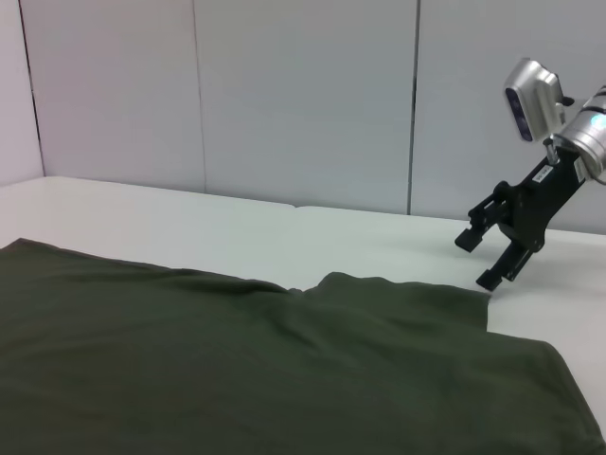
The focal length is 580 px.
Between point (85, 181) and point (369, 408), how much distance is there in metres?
0.911

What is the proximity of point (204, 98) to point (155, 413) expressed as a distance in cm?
71.1

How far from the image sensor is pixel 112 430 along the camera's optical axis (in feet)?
1.322

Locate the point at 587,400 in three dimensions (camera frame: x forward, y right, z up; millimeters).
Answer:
(442, 221, -128)

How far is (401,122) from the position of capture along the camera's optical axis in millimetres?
904

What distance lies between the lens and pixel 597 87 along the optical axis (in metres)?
0.789

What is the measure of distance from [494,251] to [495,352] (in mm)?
285

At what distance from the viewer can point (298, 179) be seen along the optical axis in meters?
1.004

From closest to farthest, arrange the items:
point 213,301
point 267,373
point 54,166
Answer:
1. point 267,373
2. point 213,301
3. point 54,166

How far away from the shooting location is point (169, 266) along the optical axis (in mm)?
711

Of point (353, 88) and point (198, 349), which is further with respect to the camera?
point (353, 88)

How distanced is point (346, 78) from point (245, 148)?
0.728 feet

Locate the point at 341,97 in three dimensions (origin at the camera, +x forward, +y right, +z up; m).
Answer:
(0.931, 0.072, 0.217)

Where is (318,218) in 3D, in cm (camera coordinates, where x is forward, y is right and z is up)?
(91.3, 3.5, 2.1)

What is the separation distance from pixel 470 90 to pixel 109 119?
0.670 metres

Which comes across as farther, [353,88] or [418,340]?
[353,88]

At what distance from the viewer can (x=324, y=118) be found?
95.2cm

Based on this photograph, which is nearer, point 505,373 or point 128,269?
point 505,373

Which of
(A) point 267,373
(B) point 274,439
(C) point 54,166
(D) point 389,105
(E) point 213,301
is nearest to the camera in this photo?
(B) point 274,439

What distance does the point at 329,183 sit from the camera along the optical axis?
982 mm

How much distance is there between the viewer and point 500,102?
0.841 metres

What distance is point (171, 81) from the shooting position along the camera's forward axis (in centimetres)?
104.1

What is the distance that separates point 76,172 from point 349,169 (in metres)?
0.585
